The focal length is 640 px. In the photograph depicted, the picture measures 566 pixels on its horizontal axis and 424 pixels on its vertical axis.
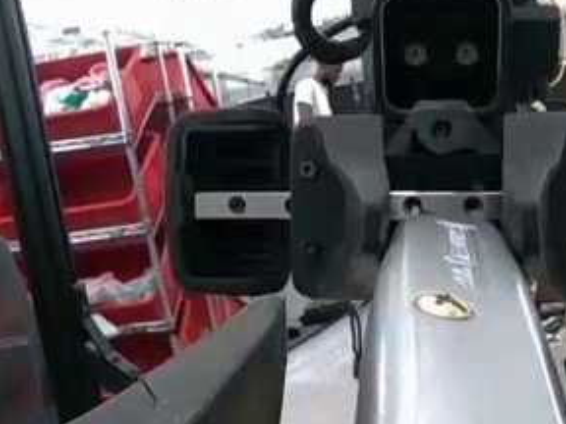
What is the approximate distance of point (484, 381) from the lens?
84 mm

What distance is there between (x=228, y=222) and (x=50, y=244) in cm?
44.3

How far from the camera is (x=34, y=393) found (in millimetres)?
2053

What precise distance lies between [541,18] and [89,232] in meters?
2.201

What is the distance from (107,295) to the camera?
228.0cm

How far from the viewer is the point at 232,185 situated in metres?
0.227

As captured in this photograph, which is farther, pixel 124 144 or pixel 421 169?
pixel 124 144

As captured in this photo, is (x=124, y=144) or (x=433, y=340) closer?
(x=433, y=340)

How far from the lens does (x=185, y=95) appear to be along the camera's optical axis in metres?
2.674

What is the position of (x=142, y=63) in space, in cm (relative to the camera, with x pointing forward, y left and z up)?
(242.1, 50.1, 54.2)

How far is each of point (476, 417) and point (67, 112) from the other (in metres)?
2.279

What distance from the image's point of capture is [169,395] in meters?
0.072

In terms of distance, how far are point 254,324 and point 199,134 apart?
5.36 inches

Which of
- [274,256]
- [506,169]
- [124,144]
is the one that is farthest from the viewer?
[124,144]

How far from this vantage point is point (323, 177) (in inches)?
7.66

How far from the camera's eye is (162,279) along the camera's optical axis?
2322 mm

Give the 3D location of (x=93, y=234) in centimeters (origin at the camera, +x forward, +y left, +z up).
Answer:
(228.3, 63.5, -7.7)

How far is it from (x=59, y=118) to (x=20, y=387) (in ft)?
2.820

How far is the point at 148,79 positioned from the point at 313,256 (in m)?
2.335

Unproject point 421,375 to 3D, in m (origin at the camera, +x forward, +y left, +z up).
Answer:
(0.087, -0.019, -0.023)

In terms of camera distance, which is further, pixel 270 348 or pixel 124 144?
pixel 124 144

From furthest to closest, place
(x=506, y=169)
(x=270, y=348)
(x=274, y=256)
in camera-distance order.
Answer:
(x=274, y=256) > (x=506, y=169) > (x=270, y=348)

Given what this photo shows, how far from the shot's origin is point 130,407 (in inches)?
2.74
